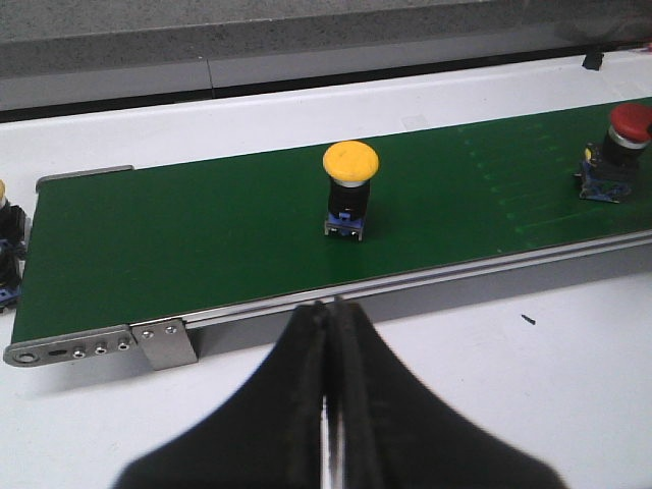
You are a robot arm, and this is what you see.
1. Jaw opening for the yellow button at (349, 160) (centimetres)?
3.6 cm
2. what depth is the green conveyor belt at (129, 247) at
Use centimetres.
37.6 cm
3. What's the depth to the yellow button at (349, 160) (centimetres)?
32.9 cm
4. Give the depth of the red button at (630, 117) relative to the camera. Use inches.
14.3 in
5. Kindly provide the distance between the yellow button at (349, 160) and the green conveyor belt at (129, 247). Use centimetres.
17.9 cm
